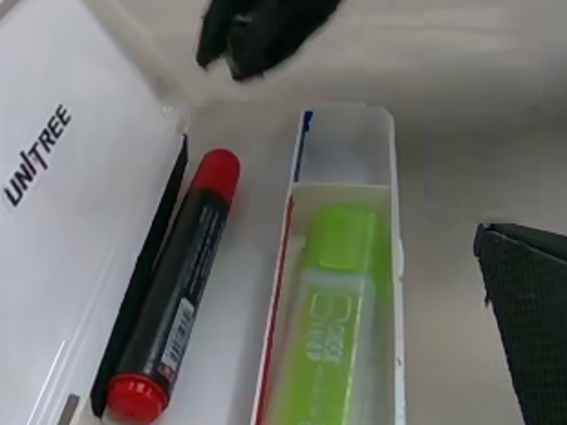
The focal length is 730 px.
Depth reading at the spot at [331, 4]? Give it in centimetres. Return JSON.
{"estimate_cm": 24.7}

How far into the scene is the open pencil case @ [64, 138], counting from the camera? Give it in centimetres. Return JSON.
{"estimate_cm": 23.2}

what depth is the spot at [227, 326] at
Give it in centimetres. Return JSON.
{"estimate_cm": 23.4}

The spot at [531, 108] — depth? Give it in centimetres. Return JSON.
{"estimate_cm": 33.2}

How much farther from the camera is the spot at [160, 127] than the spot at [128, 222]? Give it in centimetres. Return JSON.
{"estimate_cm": 4.4}

